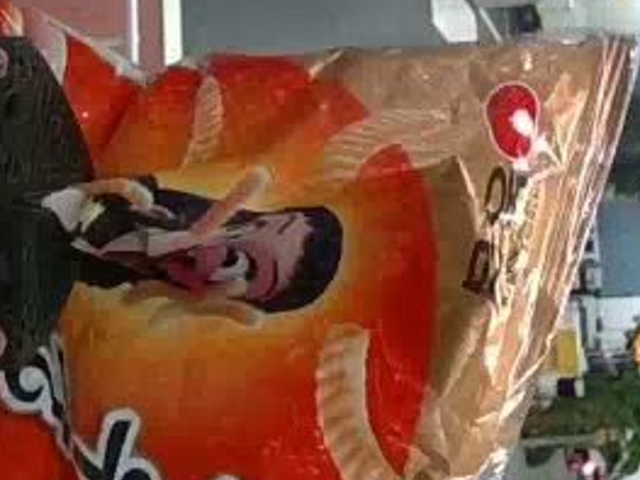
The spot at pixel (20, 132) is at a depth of 15.1 cm.
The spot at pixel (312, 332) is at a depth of 15.9 cm.
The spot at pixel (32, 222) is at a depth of 15.3 cm.
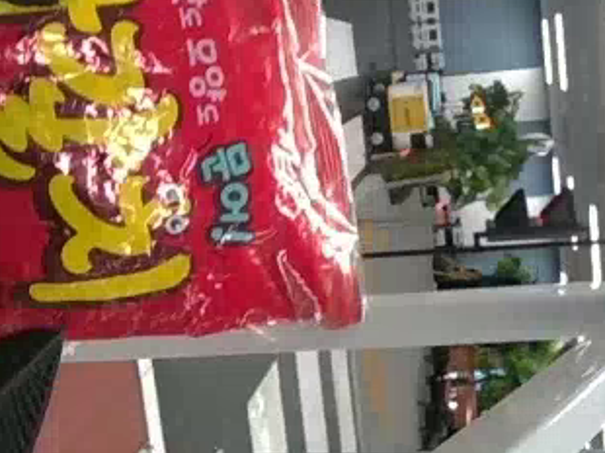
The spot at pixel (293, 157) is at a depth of 22.9 cm.
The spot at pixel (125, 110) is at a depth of 21.2 cm.
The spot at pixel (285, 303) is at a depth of 24.6 cm.
